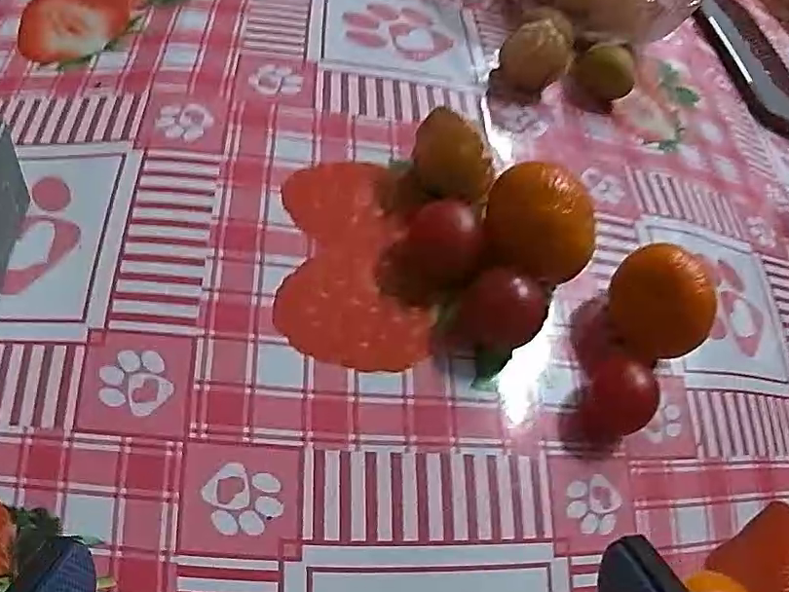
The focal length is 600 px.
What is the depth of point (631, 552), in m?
0.095
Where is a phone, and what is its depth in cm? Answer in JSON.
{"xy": [762, 78], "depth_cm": 27.7}
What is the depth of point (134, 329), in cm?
15.3
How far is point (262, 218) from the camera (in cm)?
17.3
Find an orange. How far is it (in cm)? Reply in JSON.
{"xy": [541, 227], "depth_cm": 15.9}
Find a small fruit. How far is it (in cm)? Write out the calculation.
Pixel: (503, 311)
Edge pixels: (478, 346), (526, 274)
Apparent size = √((526 - 478)² + (346 - 274)²) = 87 px
Actual size ≈ 2.4 cm
Depth = focal length · actual size / apparent size = 600 · 2.4 / 87 = 16.6 cm
